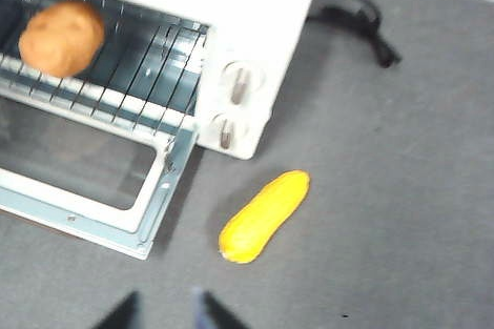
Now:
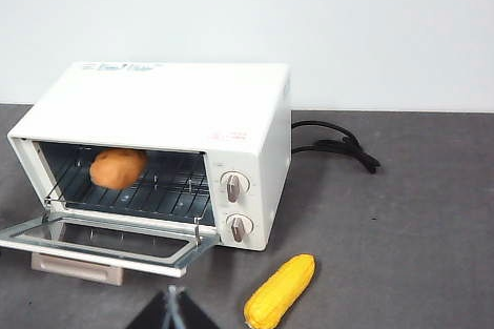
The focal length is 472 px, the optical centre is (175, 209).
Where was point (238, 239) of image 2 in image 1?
[225, 145]
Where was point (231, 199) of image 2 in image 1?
[235, 100]
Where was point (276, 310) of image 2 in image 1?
[259, 242]
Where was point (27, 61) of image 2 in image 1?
out of view
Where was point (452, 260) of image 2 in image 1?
[453, 195]
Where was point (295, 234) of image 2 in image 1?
[285, 138]
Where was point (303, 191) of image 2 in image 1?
[300, 78]
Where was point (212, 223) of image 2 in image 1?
[191, 113]
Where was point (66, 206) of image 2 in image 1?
out of view
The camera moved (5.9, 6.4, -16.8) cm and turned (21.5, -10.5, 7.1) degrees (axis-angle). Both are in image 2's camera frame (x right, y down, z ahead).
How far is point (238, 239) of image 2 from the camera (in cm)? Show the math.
Match in image 1: (225, 145)
Lens distortion: small
With the camera's turn undone = (225, 145) rotated by (-21.5, 10.5, -7.1) degrees = (320, 314)
Parallax in x = 320 − 238 = 82 px
Pixels from centre = 320 − 175 = 145 px
Depth = (focal length × move right − pixels from centre × move ahead) ÷ parallax = (472 × 5.9 − 145 × (-16.8)) ÷ 82 = (2784.8 − (-2436)) ÷ 82 = 5220.8 ÷ 82 = 63.7 cm
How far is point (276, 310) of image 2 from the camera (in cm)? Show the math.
Match in image 1: (259, 242)
Lens distortion: small
With the camera's turn undone = (259, 242) rotated by (-21.5, 10.5, -7.1) degrees = (384, 423)
Parallax in y = 423 − 310 = 113 px
Pixels from centre = 423 − 209 = 214 px
Depth = (focal length × move down − pixels from centre × move ahead) ÷ parallax = (472 × 6.4 − 214 × (-16.8)) ÷ 113 = (3020.8 − (-3595.2)) ÷ 113 = 6616 ÷ 113 = 58.5 cm
